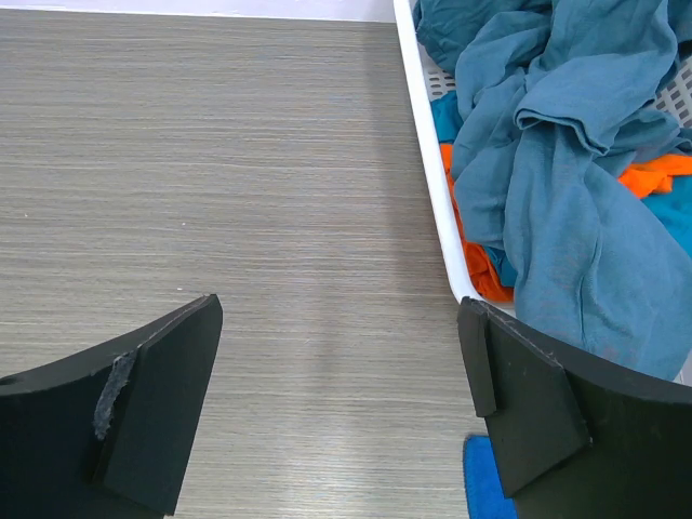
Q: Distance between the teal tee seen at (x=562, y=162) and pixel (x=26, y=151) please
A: 49.3cm.
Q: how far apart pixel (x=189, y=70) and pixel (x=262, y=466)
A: 41.0cm.
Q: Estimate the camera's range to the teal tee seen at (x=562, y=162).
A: 25.8cm.
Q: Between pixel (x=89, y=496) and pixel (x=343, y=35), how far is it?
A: 50.8cm.
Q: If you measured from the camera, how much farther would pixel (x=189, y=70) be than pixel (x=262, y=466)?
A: 13.6cm.
